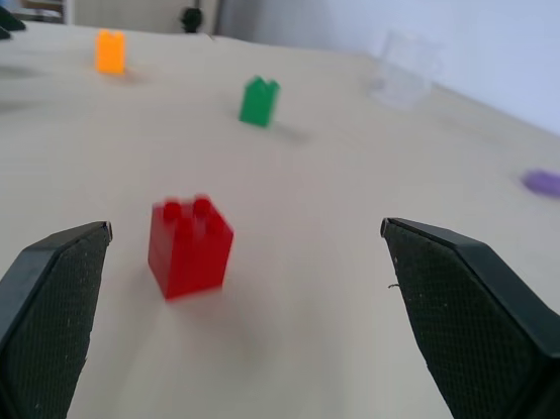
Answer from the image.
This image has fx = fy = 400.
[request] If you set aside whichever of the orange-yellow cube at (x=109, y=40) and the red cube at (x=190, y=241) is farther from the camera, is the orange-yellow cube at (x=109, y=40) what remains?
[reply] No.
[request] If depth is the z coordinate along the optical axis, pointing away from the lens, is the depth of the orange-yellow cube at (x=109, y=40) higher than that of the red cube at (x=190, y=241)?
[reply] Yes.
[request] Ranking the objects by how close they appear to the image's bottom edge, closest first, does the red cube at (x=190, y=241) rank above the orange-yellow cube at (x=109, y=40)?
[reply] Yes.
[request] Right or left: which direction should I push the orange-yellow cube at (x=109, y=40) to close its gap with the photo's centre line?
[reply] Right.
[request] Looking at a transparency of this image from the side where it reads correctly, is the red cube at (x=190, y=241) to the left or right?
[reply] Left.
